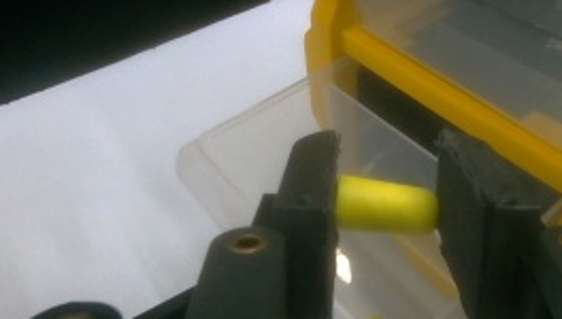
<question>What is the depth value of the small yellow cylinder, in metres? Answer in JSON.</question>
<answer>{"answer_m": 0.083}</answer>
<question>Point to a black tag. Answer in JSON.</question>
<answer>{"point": null}</answer>
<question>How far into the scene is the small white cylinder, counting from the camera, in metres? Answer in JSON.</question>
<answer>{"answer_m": null}</answer>
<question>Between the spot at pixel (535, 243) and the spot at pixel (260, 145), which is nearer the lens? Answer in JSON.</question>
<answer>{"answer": "spot at pixel (535, 243)"}</answer>
